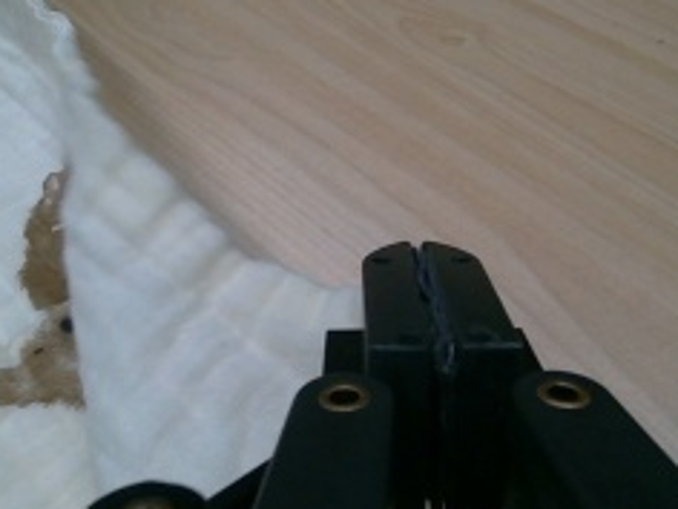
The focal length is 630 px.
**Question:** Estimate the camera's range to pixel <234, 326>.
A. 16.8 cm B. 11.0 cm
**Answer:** A.

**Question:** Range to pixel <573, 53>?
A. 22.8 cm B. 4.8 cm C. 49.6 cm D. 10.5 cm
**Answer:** A.

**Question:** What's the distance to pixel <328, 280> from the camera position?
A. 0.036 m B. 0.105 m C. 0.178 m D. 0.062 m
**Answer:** C.

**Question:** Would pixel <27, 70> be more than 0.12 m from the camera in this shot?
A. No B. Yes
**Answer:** B.

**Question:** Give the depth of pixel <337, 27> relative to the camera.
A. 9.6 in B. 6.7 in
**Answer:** A.

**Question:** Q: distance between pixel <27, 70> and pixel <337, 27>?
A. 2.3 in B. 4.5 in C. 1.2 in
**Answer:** B.

